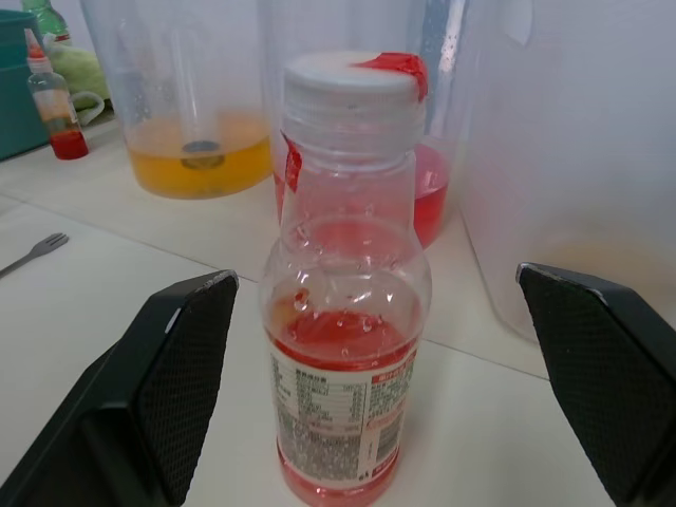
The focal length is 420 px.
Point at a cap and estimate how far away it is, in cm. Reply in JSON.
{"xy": [345, 102], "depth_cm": 8.6}
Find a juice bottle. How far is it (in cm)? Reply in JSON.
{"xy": [345, 284], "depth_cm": 12.8}
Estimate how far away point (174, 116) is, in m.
0.408
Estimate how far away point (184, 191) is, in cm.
44.8
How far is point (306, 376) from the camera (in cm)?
14.3
